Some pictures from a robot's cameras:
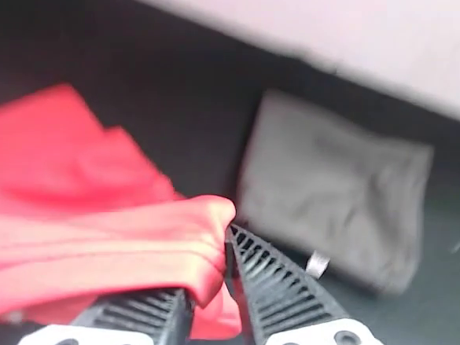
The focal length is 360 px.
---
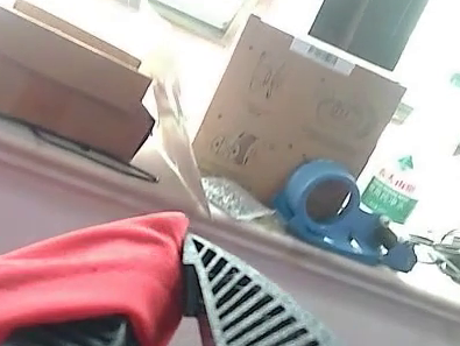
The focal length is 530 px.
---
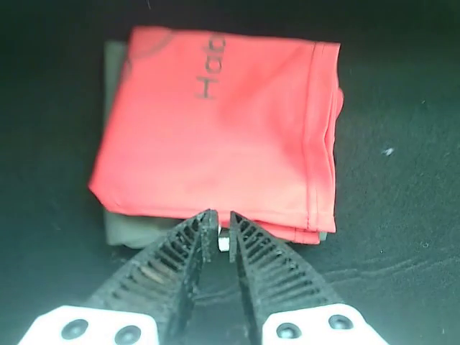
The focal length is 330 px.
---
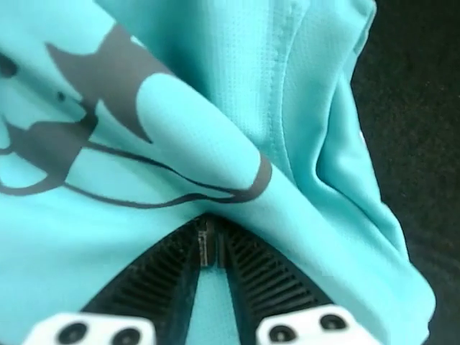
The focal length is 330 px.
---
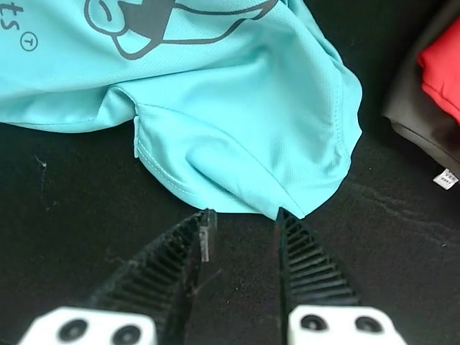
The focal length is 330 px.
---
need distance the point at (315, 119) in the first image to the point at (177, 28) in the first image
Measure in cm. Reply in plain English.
18.0 cm or so.
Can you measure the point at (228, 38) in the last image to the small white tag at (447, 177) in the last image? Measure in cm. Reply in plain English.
About 19.7 cm apart.
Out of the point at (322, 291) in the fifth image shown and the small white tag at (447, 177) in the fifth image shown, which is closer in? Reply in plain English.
I'd say the point at (322, 291) in the fifth image shown.
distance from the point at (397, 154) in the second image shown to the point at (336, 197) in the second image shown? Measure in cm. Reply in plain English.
Best guess: 14.8 cm.
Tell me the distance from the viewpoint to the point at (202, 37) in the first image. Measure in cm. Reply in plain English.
Estimated at 39.7 cm.
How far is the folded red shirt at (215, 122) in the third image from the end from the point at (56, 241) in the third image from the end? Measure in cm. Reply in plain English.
Somewhere around 15.0 cm.
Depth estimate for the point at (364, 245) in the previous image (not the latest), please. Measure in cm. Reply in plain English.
The camera is 13.0 cm from the point at (364, 245) in the previous image (not the latest).
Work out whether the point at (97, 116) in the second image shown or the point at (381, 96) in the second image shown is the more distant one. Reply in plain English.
It would be the point at (381, 96) in the second image shown.
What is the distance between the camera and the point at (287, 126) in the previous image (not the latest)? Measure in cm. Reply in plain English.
About 12.5 cm.
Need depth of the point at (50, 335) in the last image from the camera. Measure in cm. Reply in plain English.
Roughly 7.1 cm.
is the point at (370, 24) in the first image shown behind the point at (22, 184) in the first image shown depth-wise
Yes.
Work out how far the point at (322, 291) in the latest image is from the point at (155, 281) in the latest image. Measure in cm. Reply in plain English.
The distance is about 4.6 cm.
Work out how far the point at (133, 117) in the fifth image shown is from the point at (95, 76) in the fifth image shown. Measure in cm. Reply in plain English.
The distance is about 3.5 cm.
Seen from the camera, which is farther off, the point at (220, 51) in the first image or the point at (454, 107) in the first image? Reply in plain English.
The farther one is the point at (454, 107) in the first image.
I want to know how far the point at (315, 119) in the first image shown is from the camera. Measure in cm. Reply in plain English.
That's 38.1 cm.
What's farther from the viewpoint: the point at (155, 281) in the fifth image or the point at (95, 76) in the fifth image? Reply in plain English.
The point at (95, 76) in the fifth image lies farther out.
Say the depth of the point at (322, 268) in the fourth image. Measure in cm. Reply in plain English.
The point at (322, 268) in the fourth image sits about 11.7 cm away.
